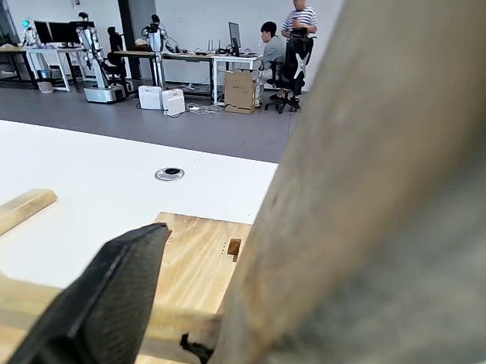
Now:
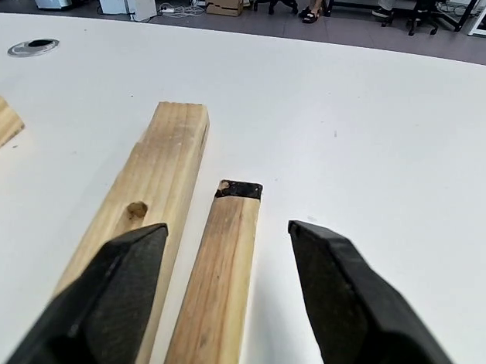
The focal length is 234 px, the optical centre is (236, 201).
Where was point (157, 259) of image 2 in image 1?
on the gripper
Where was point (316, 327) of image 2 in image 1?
on the gripper
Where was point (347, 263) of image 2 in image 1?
on the gripper
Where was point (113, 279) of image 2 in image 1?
on the gripper
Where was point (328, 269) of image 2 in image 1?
on the gripper
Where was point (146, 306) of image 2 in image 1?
on the gripper
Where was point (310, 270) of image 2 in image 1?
on the gripper
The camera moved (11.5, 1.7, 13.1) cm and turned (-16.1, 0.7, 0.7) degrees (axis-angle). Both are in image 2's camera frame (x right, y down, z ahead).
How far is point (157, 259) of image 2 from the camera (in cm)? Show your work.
In image 1: it moves with the camera, so can't triangulate
Depth ≈ 9.0 cm
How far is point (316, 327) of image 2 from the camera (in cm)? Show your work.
In image 1: it moves with the camera, so can't triangulate
Depth ≈ 7.8 cm
